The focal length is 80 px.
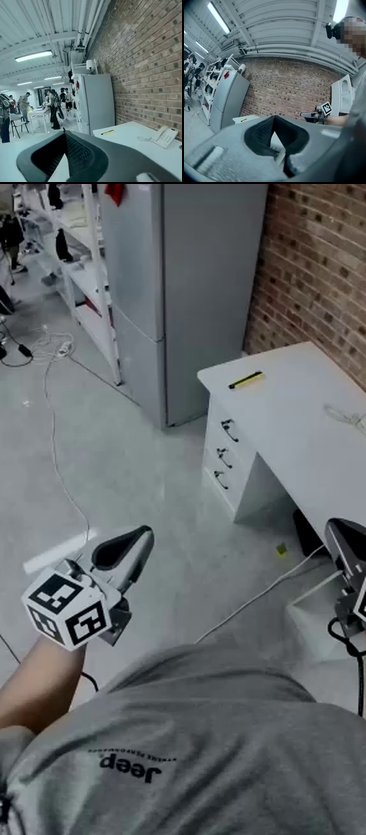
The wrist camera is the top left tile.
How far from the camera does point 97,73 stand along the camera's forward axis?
1.87m

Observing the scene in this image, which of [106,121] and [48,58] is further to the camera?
[48,58]

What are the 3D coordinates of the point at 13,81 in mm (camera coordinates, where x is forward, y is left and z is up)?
(2677, 4040, 609)

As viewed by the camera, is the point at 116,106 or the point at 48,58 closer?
the point at 116,106

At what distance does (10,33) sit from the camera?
886 millimetres

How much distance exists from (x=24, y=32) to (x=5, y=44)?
0.78 m

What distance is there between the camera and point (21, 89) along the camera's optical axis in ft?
9.54

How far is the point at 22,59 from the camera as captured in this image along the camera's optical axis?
5.137 ft

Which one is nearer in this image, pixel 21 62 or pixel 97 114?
pixel 97 114

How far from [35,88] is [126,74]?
393.8cm

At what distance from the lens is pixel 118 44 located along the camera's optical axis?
1.10m

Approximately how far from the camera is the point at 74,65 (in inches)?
69.07

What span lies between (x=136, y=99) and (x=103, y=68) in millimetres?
1020

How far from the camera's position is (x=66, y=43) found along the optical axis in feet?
7.18

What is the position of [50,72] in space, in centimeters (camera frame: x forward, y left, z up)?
(337.2, 200.9, 96.6)

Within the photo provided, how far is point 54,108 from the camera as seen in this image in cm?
231.4

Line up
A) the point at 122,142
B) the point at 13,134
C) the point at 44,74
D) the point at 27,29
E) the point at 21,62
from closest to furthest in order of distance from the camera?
1. the point at 122,142
2. the point at 27,29
3. the point at 13,134
4. the point at 21,62
5. the point at 44,74

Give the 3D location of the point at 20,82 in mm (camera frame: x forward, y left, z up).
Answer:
(2848, 3650, 533)

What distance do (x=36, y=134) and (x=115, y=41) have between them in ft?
10.63

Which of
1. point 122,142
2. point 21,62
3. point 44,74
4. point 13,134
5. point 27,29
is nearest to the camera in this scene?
point 122,142

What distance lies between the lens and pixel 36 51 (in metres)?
1.98

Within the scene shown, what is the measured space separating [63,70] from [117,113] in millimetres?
3190

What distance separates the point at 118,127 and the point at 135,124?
23.7 cm
